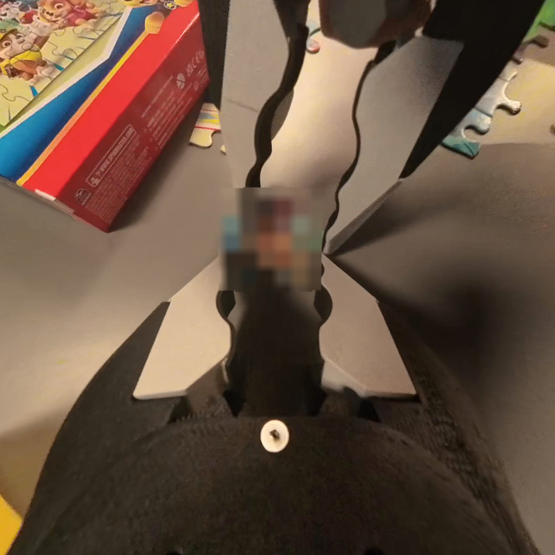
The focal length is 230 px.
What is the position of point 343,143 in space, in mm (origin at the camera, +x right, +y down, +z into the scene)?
(50, -102, 177)

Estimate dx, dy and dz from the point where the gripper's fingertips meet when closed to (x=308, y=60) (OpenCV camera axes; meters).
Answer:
(0.026, -0.168, 0.044)

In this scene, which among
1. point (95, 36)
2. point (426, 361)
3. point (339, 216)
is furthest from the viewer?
point (95, 36)

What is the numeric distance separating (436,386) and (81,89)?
218 mm

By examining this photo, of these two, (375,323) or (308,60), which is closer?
(375,323)

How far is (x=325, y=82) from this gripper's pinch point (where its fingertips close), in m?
0.16

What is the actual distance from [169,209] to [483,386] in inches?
8.93

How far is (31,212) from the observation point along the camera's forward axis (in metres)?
0.16

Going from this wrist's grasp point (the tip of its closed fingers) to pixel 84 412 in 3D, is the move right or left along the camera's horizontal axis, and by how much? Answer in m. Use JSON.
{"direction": "left", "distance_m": 0.048}

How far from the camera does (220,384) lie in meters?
0.07

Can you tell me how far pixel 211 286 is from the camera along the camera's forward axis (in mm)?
102

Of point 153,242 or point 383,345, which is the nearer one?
point 383,345

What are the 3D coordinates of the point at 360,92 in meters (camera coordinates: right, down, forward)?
(0.029, -0.065, 0.082)

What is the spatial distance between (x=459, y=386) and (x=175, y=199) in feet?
0.71

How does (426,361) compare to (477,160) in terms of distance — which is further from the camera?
(477,160)

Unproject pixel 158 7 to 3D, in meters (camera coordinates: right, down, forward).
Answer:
(-0.076, -0.173, 0.149)

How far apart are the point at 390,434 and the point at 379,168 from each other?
0.09 metres

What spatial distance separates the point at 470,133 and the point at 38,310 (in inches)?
12.91

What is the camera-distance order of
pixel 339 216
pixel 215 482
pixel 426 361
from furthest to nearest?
pixel 339 216 → pixel 426 361 → pixel 215 482

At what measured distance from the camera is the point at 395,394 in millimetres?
62

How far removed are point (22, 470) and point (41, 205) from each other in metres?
0.16

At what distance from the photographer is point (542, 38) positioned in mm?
207

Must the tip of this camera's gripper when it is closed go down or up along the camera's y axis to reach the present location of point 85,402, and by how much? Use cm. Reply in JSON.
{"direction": "down", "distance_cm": 4.7}

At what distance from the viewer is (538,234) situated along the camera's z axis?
0.537 ft

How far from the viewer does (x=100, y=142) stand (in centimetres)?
12.6

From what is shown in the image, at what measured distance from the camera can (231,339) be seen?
0.08 m

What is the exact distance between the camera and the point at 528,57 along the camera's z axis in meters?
0.20
